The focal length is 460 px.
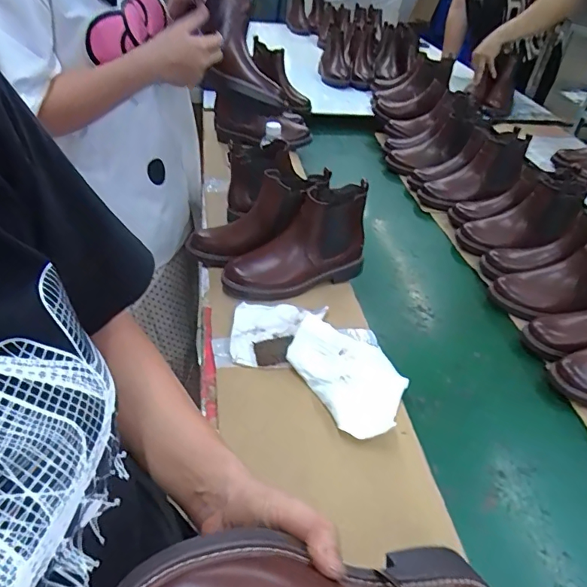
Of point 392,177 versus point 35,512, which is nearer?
point 35,512

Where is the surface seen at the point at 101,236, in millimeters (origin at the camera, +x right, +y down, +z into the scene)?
(-144, -43, 345)

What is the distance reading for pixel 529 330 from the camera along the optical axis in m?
0.760

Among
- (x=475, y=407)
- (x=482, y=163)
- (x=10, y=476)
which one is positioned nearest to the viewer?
(x=10, y=476)

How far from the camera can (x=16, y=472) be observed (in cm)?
20.5

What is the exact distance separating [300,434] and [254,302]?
0.241 m

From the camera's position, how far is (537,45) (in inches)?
70.46

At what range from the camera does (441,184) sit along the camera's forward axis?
3.511 ft

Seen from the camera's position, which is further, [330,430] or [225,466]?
[330,430]

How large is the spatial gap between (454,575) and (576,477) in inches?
14.81

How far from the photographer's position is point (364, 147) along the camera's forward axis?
1398 mm

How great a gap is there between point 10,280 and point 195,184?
84.6cm

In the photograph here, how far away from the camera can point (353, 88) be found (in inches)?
63.51

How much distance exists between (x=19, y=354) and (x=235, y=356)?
17.39 inches

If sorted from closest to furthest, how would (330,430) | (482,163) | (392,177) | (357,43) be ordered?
1. (330,430)
2. (482,163)
3. (392,177)
4. (357,43)

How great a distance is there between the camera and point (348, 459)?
56.2cm

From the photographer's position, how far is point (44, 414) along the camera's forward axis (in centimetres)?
22.3

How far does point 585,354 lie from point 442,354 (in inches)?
8.36

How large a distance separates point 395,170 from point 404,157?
0.132ft

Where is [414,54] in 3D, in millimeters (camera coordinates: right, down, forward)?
(446, -882, 1697)

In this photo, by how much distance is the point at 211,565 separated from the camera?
0.251 meters

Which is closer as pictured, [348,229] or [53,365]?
[53,365]

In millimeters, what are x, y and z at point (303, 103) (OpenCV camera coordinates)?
(33, -611, 1477)
